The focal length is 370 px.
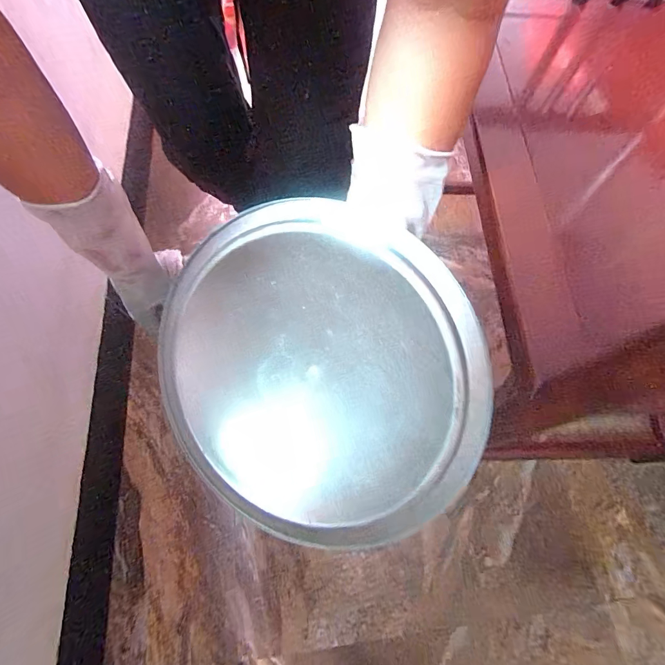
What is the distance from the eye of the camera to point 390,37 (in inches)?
9.75

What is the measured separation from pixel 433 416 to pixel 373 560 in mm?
486

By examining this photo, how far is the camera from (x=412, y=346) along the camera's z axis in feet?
0.874

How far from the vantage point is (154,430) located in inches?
27.48

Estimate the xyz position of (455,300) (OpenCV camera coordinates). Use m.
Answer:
(0.083, -0.021, 0.247)

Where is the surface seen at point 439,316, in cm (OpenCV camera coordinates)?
(7.0, -1.0, 24.2)

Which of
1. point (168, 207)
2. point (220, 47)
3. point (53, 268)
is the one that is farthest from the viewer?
point (168, 207)

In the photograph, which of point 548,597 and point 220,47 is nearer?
point 220,47

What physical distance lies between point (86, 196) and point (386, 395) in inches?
12.47

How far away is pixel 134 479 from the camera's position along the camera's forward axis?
665 millimetres

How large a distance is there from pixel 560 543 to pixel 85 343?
2.866ft

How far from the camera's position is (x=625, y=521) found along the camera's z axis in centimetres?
65.2

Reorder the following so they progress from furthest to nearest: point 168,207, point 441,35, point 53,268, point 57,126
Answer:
point 168,207 > point 53,268 > point 57,126 > point 441,35

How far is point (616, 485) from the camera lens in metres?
0.673

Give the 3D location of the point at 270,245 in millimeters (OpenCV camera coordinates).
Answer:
(-48, -67, 283)

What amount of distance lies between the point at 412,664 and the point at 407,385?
21.70 inches

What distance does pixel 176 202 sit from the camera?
37.64 inches

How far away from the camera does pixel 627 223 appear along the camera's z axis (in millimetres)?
714

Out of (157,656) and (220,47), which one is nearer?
(220,47)

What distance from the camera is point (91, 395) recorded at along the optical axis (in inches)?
23.69

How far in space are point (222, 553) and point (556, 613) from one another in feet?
1.842

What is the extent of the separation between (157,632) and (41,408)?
0.396 metres

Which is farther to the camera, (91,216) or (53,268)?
(53,268)
